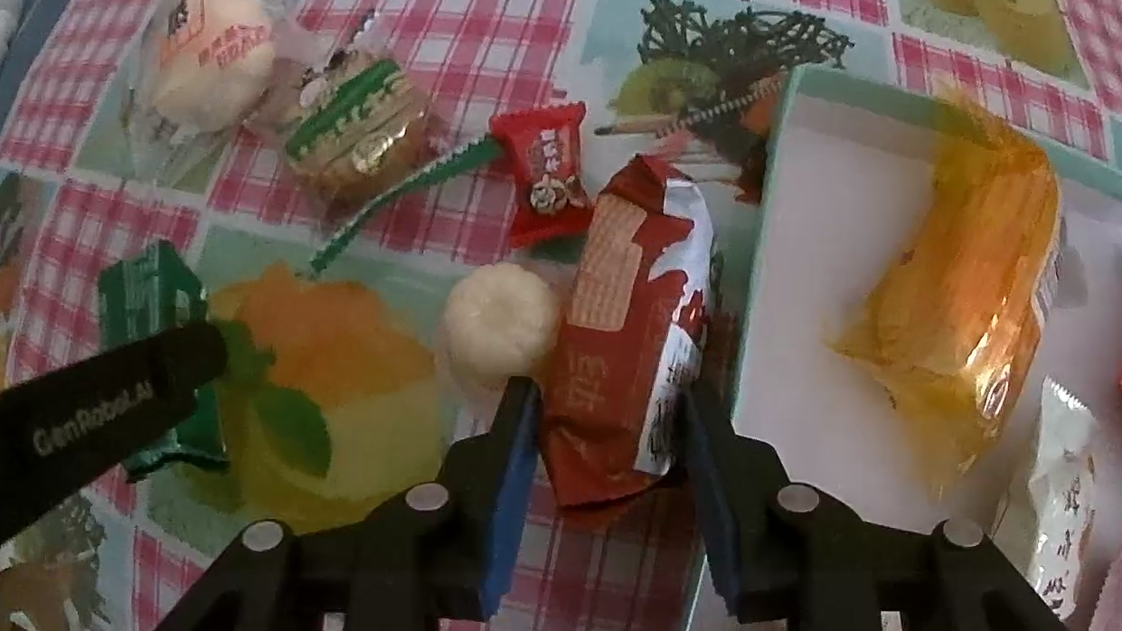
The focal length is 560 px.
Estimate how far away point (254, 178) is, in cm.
17.0
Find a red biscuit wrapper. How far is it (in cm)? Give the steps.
Pixel: (628, 342)
Edges: (561, 324), (698, 364)
Size in pixels = √((698 - 561)² + (364 - 324)²) = 143 px
Physical size ≈ 3.0 cm
Distance = focal length × physical size / size in pixels = 560 × 3.0 / 143 = 11.7 cm
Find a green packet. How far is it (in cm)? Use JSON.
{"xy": [151, 293], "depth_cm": 12.7}
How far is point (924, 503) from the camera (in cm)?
13.1
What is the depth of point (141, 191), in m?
0.17
